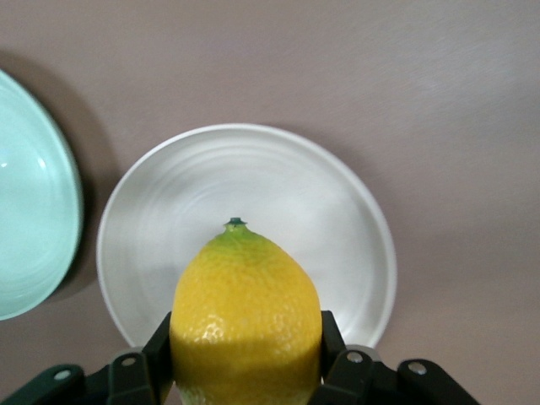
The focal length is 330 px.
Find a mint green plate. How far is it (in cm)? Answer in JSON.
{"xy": [40, 183], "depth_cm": 24.0}
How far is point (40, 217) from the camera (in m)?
0.245
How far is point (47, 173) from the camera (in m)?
0.236
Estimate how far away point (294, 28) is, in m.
0.206
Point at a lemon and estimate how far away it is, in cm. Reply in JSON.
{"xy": [246, 324], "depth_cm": 10.8}
